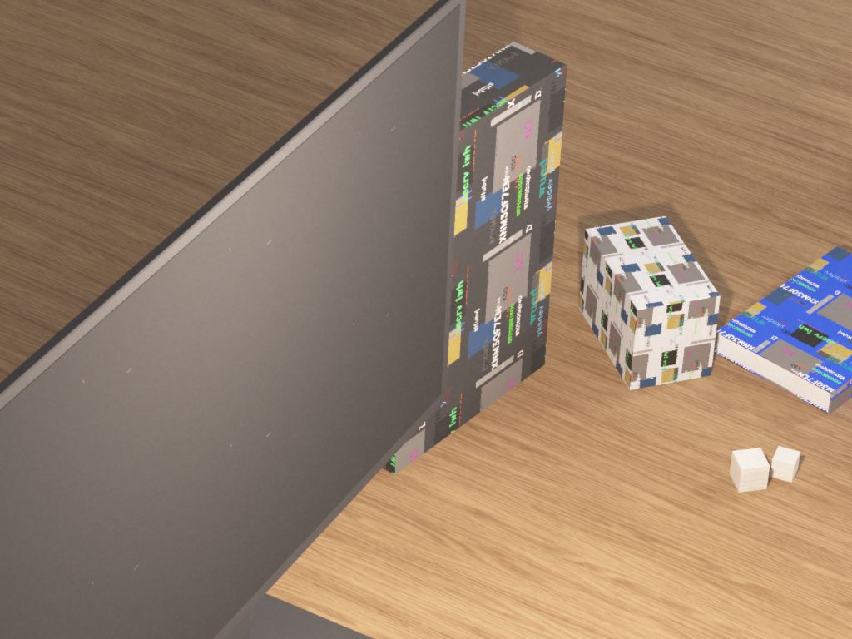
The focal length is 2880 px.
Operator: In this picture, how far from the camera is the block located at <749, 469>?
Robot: 2.23 m.
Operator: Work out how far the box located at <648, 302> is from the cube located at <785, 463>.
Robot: 0.17 m.
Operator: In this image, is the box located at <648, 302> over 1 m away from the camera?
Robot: Yes.
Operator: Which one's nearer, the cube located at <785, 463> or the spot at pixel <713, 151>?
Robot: The cube located at <785, 463>.
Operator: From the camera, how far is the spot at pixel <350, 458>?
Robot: 2.05 m.
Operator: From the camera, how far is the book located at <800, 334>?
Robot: 2.38 m.
